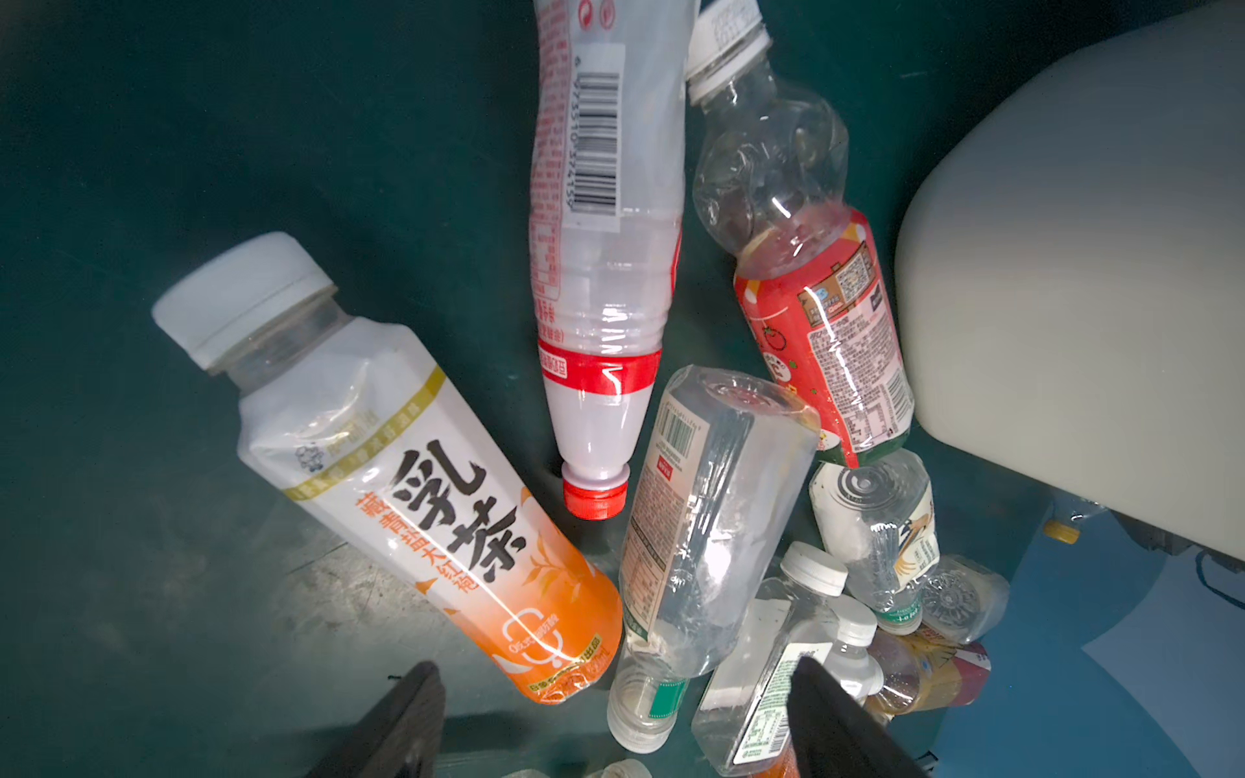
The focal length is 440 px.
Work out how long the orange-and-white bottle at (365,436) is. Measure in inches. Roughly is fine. 7 inches.
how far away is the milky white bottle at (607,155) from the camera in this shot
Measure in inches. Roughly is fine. 5 inches.
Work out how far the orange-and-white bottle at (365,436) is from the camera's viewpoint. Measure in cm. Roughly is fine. 12 centimeters.
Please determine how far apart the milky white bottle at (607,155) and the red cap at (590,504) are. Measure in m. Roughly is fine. 0.13 meters.
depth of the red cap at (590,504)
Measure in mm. 192 millimeters.
